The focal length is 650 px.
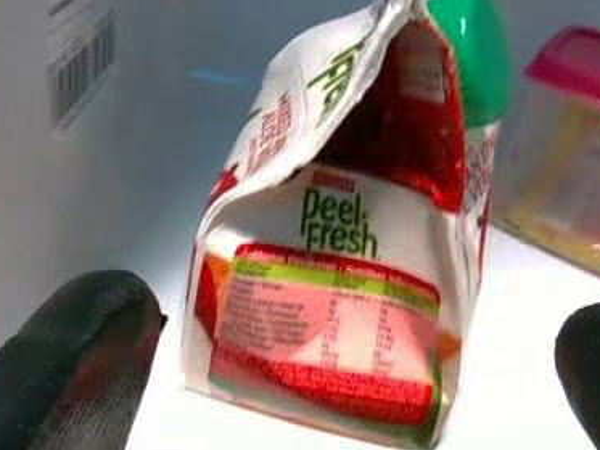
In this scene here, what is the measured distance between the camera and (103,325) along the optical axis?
8.0 centimetres

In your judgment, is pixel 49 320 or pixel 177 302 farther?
pixel 177 302

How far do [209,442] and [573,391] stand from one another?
0.315ft

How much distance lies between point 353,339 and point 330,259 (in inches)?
0.82

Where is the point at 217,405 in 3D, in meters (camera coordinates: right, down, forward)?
(-0.021, 0.048, 0.169)

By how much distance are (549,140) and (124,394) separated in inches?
7.61

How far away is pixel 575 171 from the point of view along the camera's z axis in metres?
0.232

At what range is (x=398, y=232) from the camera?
151 mm

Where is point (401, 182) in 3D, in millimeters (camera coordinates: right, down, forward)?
(23, -10, 149)

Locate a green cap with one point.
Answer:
[473, 45]

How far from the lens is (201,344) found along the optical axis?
167 mm

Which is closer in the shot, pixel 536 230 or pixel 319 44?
pixel 319 44

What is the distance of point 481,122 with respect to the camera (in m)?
0.154

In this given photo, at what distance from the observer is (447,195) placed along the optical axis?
149 mm

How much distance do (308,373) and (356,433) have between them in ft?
0.073

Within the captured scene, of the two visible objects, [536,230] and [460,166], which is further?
[536,230]

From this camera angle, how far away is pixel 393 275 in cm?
15.4

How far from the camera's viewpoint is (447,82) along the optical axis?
138mm
